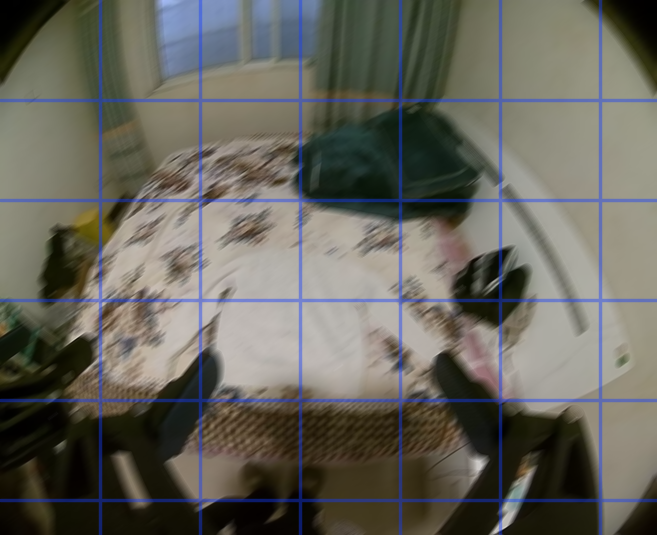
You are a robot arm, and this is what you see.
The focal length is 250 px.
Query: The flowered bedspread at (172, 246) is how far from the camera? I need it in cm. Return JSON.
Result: {"estimate_cm": 93.2}
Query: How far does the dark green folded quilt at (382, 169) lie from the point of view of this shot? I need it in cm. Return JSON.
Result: {"estimate_cm": 105.7}
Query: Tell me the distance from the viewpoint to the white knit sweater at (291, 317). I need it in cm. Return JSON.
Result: {"estimate_cm": 79.5}
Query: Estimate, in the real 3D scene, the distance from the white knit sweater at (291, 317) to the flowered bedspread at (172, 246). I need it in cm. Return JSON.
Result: {"estimate_cm": 62.2}
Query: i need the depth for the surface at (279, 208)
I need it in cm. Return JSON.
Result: {"estimate_cm": 111.1}
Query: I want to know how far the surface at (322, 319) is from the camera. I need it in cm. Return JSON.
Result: {"estimate_cm": 79.8}
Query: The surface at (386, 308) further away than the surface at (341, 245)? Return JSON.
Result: {"estimate": false}
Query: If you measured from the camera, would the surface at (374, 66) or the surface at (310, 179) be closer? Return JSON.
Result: {"estimate": "surface at (310, 179)"}
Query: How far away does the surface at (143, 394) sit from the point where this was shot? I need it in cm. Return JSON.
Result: {"estimate_cm": 57.8}
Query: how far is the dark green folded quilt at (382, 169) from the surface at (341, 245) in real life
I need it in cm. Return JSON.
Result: {"estimate_cm": 41.7}
